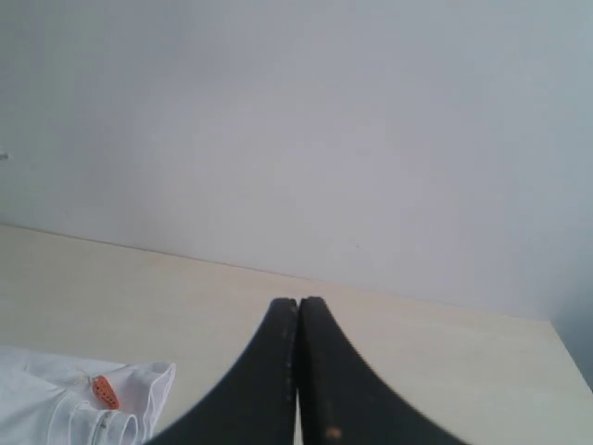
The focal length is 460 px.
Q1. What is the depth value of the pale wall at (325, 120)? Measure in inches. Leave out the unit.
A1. 24

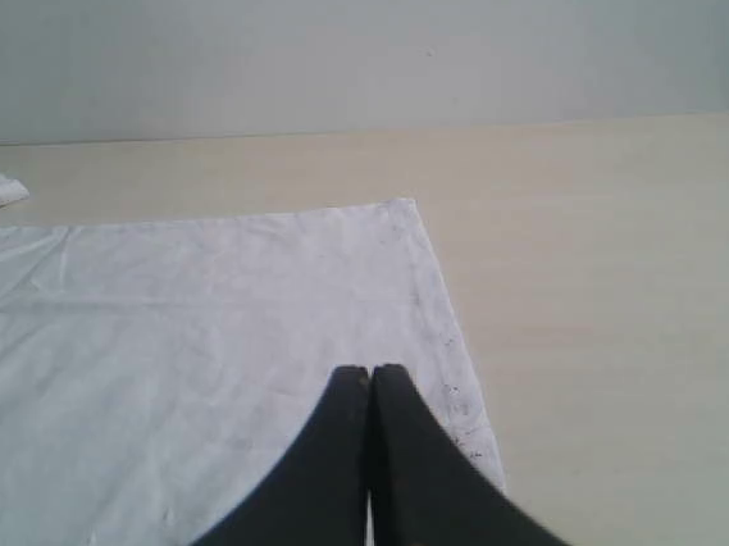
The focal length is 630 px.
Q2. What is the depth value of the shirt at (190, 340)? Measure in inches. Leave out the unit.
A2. 16

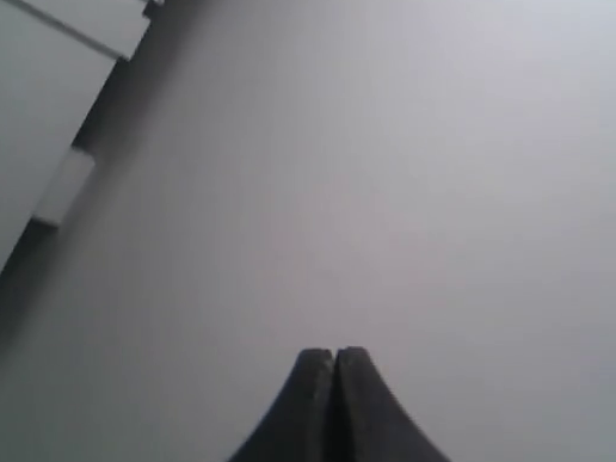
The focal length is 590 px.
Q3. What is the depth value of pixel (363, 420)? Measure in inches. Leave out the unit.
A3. 3

